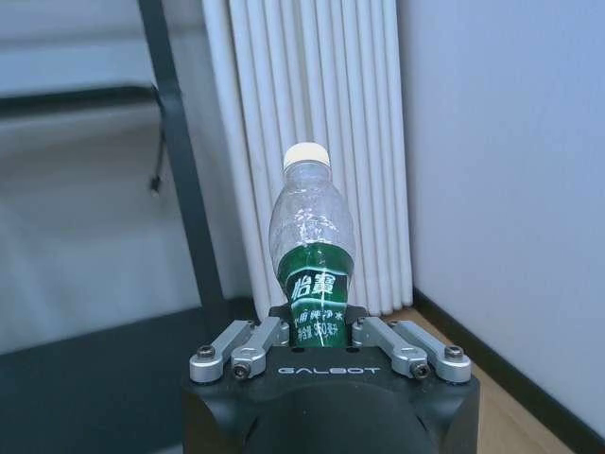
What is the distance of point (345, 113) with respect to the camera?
77.7cm

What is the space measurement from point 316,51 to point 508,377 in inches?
28.53

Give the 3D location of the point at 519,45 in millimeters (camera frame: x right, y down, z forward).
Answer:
(326, -271, 539)

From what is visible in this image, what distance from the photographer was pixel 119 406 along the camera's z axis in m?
0.64

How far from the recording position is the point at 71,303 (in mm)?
871

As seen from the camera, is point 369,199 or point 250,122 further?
point 369,199

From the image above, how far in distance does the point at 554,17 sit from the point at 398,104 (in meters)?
0.33

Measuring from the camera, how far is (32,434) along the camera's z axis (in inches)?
23.53

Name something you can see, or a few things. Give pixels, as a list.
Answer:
- white cap (307,156)

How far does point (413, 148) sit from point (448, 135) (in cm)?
11.8

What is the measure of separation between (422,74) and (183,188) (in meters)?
0.53

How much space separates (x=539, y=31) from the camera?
1.661ft

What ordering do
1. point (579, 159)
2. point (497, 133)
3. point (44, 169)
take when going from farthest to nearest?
point (44, 169), point (497, 133), point (579, 159)

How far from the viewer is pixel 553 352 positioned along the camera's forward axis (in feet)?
1.94

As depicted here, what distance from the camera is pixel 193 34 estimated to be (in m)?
0.77

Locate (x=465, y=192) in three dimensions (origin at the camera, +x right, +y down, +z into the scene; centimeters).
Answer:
(32.3, -7.3, 70.8)

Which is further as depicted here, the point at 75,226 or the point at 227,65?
the point at 75,226

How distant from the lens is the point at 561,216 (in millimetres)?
533
